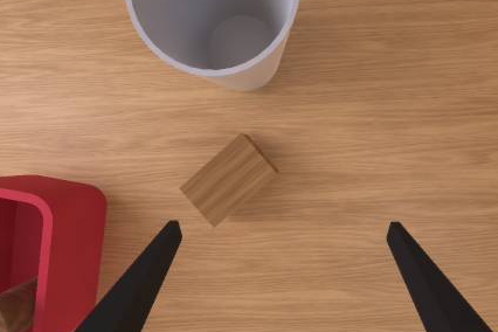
need to line up on the cylinder, how much each way
Reply in plain English.
Answer:
Adjust 179 millimetres to the left and 68 millimetres down.
how far is the hand from the cup at the finger tips
Reply in plain English.
Answer:
My estimate: 171 millimetres.
If the end effector should aim straight at the bin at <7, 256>, what in-plane move is needed? Reply in plain English.
Answer:
Approximately 242 millimetres to the left and 84 millimetres down.
gripper pushed 100 millimetres where it points... still short of the bin? Answer yes or no.
Answer:
No
What is the lateral distance, with direction, from the gripper tips to the block? Reply in plain English.
Answer:
Approximately 40 millimetres to the left.
In the left-right direction, how far is point <481, 47> from the fingers? Reply in plain English.
Answer:
Roughly 157 millimetres to the right.
